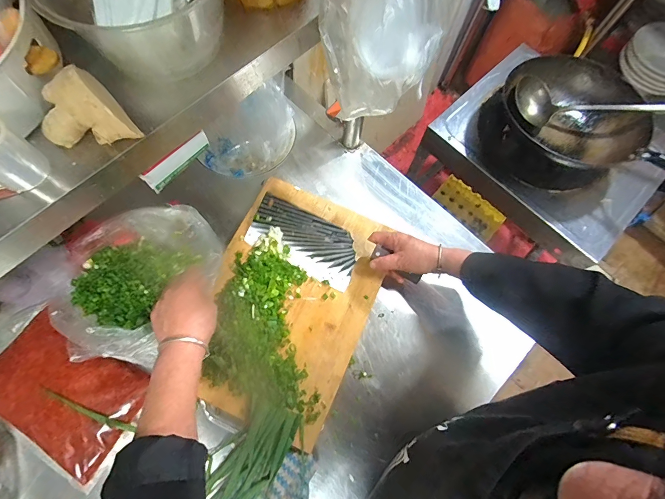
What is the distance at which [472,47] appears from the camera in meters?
1.409

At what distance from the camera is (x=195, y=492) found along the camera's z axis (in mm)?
339

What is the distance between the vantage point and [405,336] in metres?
0.623

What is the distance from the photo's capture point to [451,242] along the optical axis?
722 millimetres

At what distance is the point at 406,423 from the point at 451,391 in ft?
0.312

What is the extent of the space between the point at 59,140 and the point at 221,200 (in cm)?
42.5

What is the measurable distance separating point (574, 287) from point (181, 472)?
489 millimetres

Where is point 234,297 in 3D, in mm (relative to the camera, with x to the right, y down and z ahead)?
(-160, 78, 569)

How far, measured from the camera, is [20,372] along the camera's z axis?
21.02 inches

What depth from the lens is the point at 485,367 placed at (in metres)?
0.667

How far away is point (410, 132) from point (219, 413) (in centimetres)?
143.0

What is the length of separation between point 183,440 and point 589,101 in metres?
1.111

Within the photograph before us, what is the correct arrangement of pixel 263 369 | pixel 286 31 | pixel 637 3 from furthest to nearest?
1. pixel 637 3
2. pixel 263 369
3. pixel 286 31

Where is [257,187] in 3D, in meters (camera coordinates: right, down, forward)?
(-0.158, -0.130, 0.735)

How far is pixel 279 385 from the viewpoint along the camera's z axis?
54.7cm

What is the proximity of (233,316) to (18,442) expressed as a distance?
1.247ft

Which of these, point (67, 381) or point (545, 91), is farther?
point (545, 91)

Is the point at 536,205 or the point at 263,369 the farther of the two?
the point at 536,205

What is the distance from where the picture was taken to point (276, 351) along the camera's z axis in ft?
1.876

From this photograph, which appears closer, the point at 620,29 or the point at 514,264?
the point at 514,264

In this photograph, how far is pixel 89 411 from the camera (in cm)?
53.4

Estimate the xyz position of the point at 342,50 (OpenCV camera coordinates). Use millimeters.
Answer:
(9, -198, 347)

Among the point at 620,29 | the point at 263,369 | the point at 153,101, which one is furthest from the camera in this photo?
the point at 620,29
